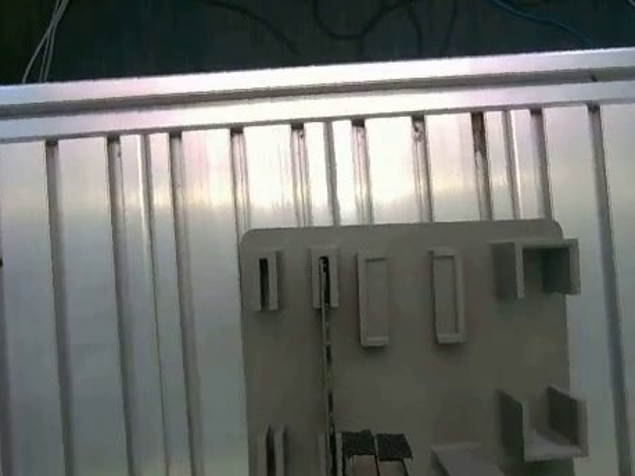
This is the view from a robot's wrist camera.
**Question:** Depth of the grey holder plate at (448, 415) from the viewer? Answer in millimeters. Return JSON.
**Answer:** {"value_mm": 344}

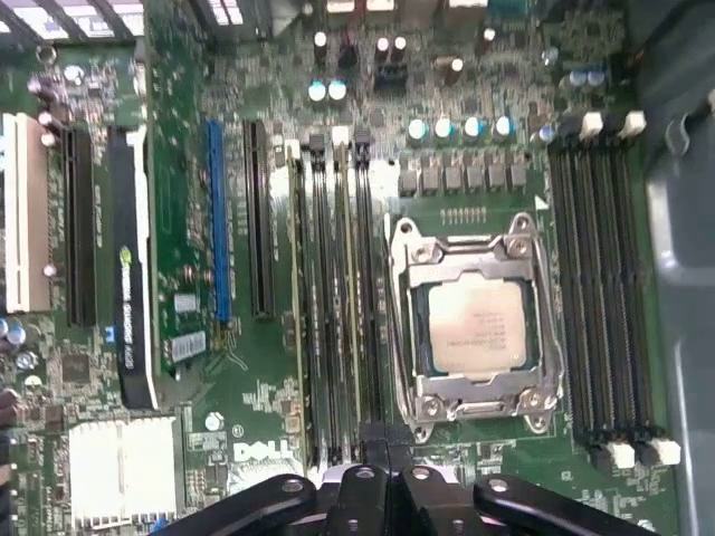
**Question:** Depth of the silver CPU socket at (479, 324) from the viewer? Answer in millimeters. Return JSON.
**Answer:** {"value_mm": 200}

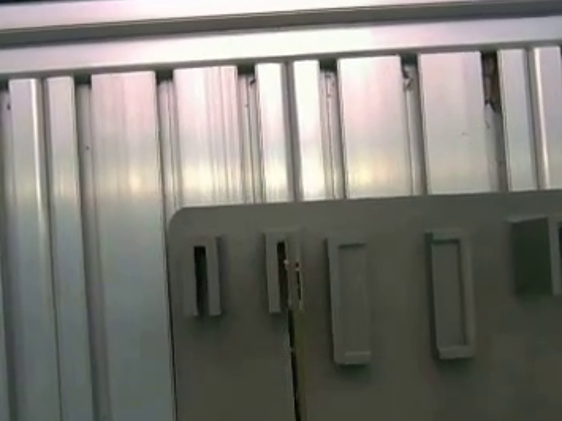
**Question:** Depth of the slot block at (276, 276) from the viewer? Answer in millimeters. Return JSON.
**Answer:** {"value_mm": 280}

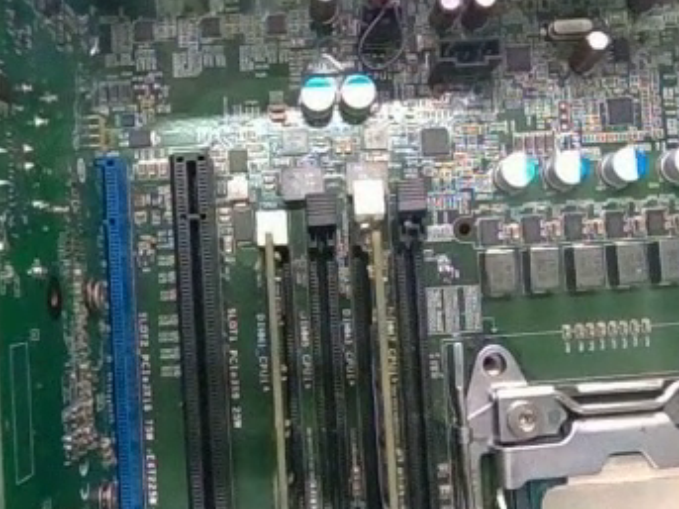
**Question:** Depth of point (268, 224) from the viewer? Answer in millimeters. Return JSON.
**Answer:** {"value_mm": 166}

